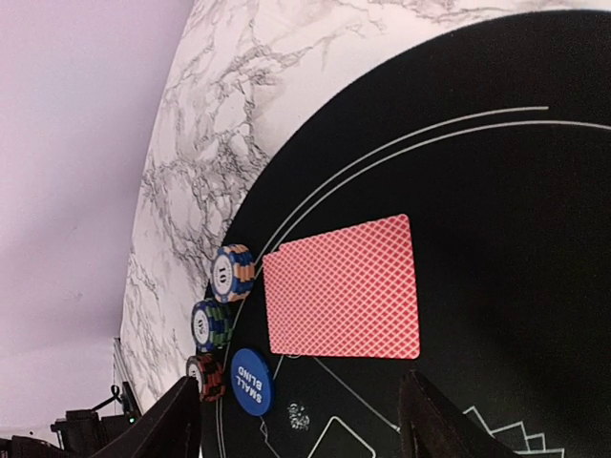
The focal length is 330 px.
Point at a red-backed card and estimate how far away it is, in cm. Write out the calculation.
Pixel: (340, 286)
Opposite edges: (335, 231), (346, 356)
Span in pixels = √((346 − 335)² + (356 − 231)²) = 125 px
Physical span ≈ 6.4 cm
Depth = focal length × physical span / span in pixels = 330 × 6.4 / 125 = 16.9 cm
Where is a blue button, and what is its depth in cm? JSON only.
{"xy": [251, 376], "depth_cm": 20.6}
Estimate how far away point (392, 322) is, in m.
0.138
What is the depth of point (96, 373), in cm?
60.5
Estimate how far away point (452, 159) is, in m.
0.124
